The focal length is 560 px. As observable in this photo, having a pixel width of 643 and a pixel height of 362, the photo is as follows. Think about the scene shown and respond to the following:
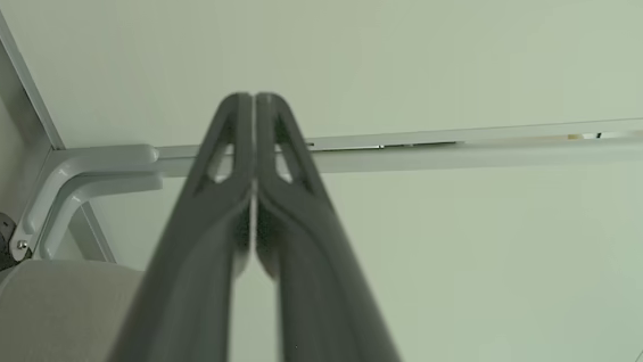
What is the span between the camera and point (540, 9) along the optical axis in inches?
29.55

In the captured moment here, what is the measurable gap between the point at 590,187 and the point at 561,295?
325 millimetres

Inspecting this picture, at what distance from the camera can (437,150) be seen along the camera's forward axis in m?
0.946

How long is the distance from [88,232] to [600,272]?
3.228ft

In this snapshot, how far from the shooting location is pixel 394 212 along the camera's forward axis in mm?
1039

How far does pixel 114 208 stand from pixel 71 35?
38.7 centimetres

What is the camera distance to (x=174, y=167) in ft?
3.100

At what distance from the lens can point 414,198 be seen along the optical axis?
1.013 metres

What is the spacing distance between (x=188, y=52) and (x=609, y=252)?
85.6 centimetres

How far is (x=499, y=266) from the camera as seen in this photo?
1168mm

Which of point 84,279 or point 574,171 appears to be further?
point 574,171

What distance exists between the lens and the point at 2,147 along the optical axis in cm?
83.3

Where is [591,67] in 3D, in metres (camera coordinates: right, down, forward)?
(0.377, -0.161, 0.826)

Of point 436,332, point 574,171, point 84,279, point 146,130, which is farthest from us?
point 436,332

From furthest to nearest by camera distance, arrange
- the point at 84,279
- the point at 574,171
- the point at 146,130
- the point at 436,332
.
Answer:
the point at 436,332, the point at 574,171, the point at 146,130, the point at 84,279

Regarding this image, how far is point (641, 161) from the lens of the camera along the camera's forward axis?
3.146ft

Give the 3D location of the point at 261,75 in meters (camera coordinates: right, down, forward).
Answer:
(-0.086, -0.153, 0.806)

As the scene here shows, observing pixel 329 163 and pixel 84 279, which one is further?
pixel 329 163

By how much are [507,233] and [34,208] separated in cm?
81.4

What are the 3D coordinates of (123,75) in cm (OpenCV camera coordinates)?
(-29.2, -15.3, 79.1)

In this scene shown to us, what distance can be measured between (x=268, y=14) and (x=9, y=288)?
477mm

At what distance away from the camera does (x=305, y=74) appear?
811mm
